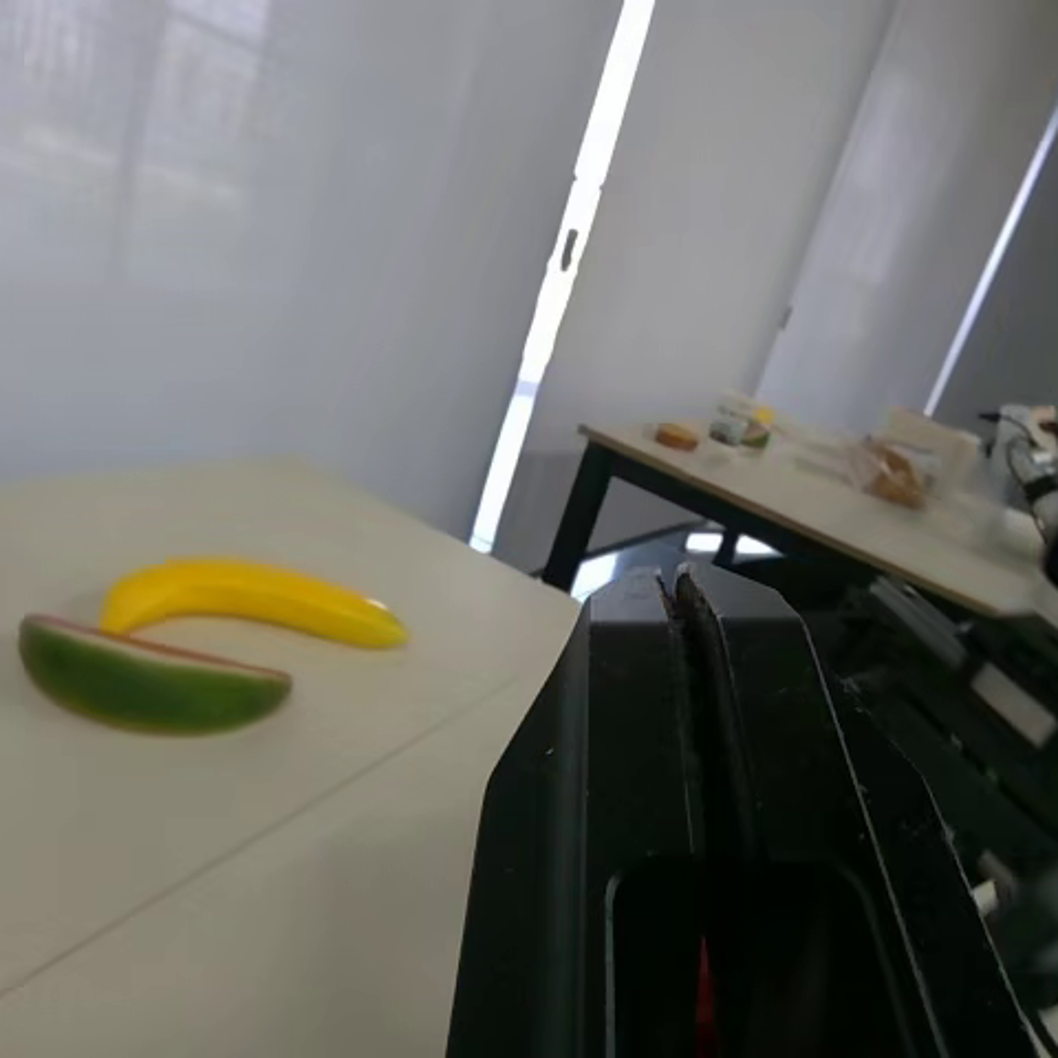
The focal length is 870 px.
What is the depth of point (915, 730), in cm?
19.5
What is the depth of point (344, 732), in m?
0.48
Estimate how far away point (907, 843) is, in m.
0.06
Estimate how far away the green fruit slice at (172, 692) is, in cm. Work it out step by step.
True size ≈ 12.4 cm
Edge pixels: (20, 656), (268, 715)
Size in pixels = √((268 - 20)² + (715 - 656)²) = 255 px
Distance = focal length × true size / size in pixels = 870 × 12.4 / 255 = 42.3 cm
